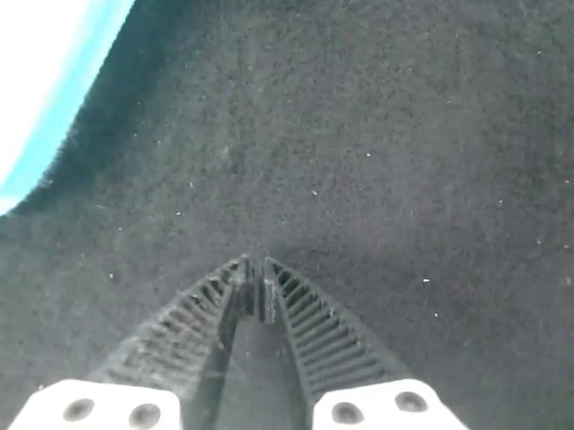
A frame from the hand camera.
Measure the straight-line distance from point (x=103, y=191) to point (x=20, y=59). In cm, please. 5.5
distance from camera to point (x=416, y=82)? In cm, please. 15.0
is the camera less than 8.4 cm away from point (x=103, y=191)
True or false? False
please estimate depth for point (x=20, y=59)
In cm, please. 14.6
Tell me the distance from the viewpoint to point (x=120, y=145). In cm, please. 15.0
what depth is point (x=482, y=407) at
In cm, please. 14.3
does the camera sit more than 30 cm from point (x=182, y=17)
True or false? False
